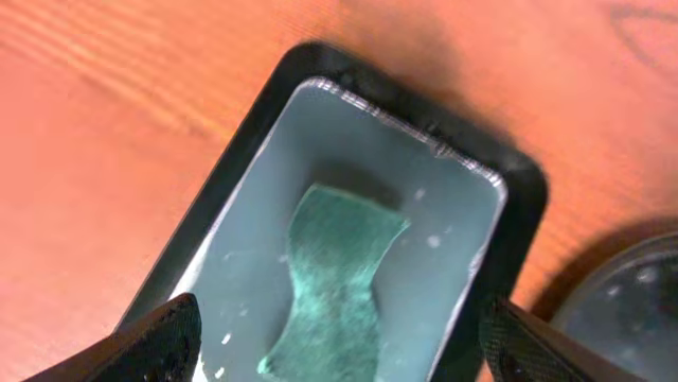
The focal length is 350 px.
The three-part move needed to put the fingertips on the teal tray located at (266, 139) is 51mm left, 1mm up and 154mm forward.
Measured along the approach axis, the fingertips are short of the green sponge located at (334, 280) by 86mm.
The lateral shift required before the jaws line up with the green sponge located at (334, 280) is 4mm left.
To line the gripper up with the black tray located at (278, 108), it needs to move 43mm left.
Measured from the camera, the black tray located at (278, 108) is 234mm away.
The gripper, to aim squarely at the black tray located at (278, 108), must move in the image up.
